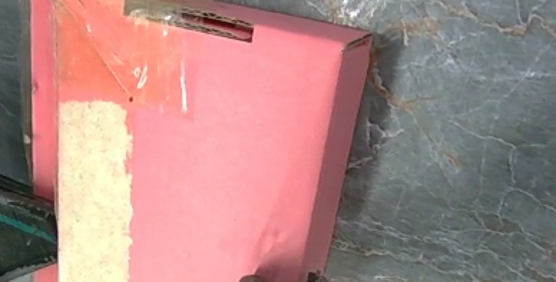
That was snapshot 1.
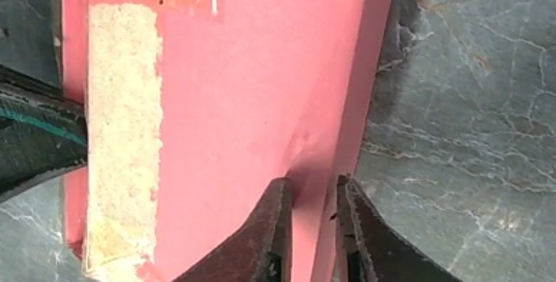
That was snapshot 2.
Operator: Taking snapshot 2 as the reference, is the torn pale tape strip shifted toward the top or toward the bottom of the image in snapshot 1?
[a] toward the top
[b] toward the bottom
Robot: b
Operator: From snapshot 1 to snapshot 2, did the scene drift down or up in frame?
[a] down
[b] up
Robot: b
